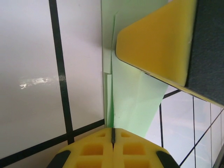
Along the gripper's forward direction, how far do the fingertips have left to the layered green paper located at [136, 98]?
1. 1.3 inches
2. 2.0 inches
1
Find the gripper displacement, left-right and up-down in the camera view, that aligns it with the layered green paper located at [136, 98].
Right by 0.8 inches; up by 0.4 inches
